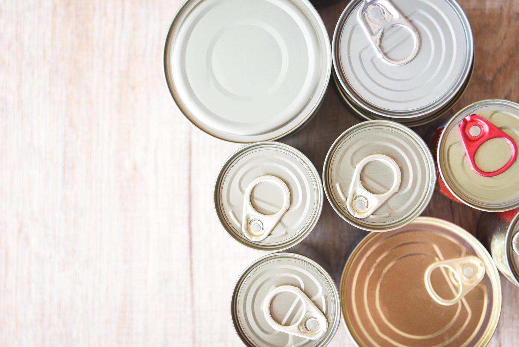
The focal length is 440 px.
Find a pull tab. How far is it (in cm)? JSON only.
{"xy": [307, 320], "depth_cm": 22.5}
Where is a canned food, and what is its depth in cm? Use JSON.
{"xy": [379, 175], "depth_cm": 21.9}
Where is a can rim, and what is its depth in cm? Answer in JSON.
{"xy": [429, 184], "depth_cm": 21.7}
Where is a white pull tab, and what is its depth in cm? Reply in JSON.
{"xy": [259, 220], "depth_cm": 22.1}
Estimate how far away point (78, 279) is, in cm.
29.0
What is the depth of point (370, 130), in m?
0.221
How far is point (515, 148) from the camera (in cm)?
21.4
